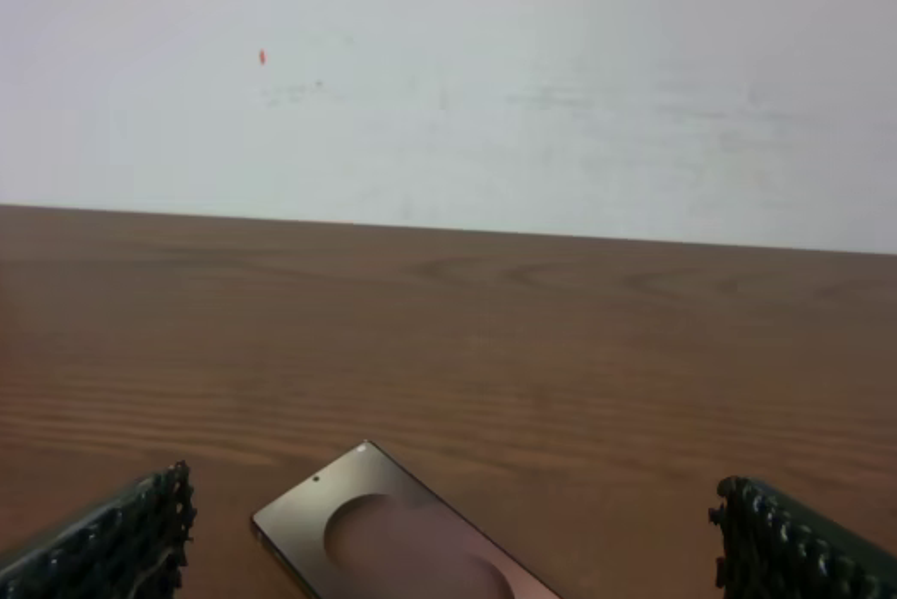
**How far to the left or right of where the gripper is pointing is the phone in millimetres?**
Lining my fingers up with the phone takes a sideways move of 39 mm left.

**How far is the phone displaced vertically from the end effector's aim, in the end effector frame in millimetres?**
Relative to where the jaws point in the wrist view, the phone is 147 mm down.

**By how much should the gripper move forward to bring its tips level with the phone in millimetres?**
The axial distance from the jaws to the phone is 114 mm.

